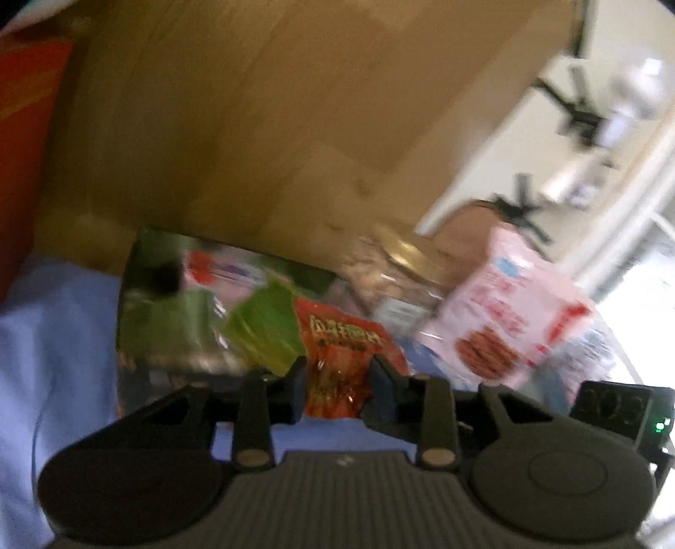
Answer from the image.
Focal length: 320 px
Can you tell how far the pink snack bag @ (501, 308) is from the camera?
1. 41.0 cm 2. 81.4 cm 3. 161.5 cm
1
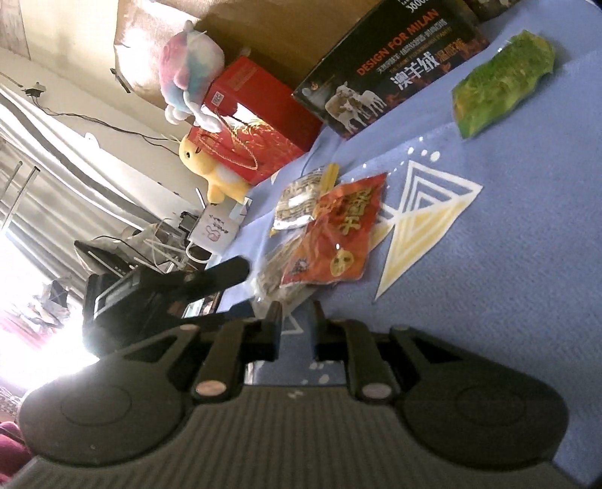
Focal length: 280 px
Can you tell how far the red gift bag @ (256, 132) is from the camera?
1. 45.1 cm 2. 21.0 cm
1
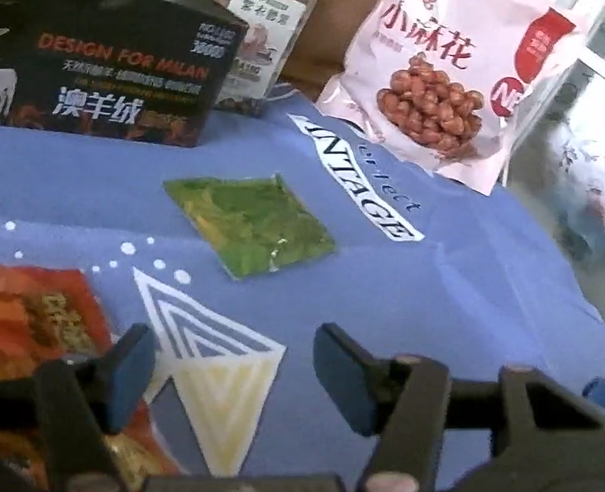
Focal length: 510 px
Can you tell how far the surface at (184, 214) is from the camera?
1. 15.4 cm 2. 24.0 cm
2
